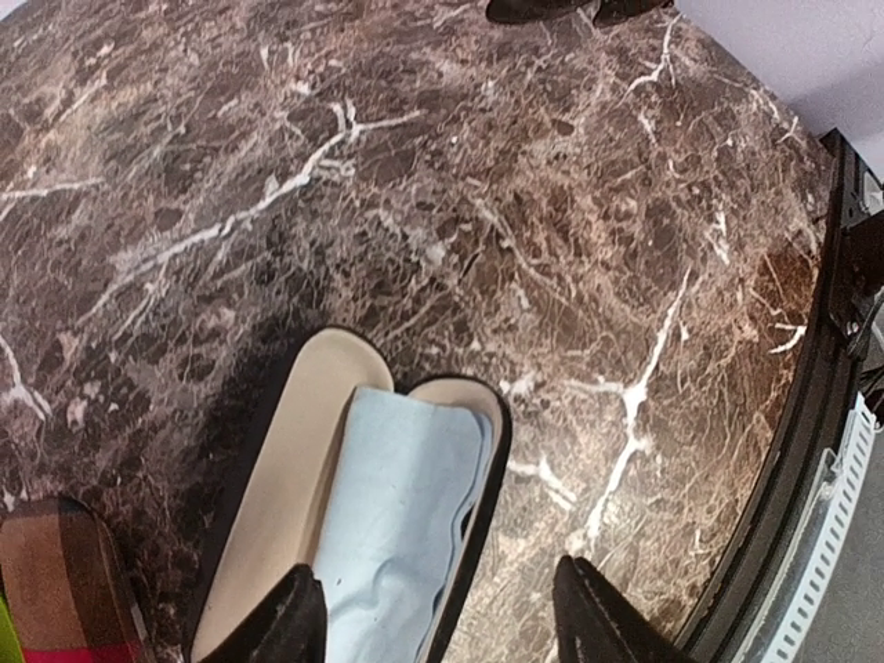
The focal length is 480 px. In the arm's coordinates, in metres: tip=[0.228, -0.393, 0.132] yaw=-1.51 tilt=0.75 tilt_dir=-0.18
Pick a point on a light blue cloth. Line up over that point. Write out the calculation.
Light blue cloth: pixel (412, 468)
Going straight down, the gripper lands at: (389, 532)
Offset right in the image ≈ 0.011 m
Offset up in the image ≈ 0.027 m
Image right, in the arm's axes = (cos(yaw), sin(yaw)) = (cos(-1.51), sin(-1.51)) = (0.061, -0.998)
Image up, in the arm's axes = (-sin(yaw), cos(yaw)) = (0.998, 0.061)
Move = offset right × image right + offset up × image up = 0.011 × (0.061, -0.998) + 0.027 × (0.998, 0.061) = (0.028, -0.009) m
Target = tip + move = (0.228, -0.393) + (0.028, -0.009) = (0.256, -0.402) m
Distance to move = √(0.028² + (-0.009)²) = 0.029 m
Lined up already (within 0.02 m)? 0.029 ≥ 0.02, so no
